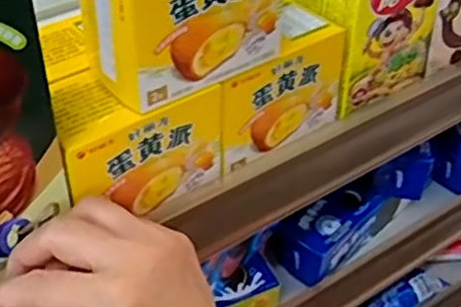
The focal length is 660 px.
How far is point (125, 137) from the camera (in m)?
0.387
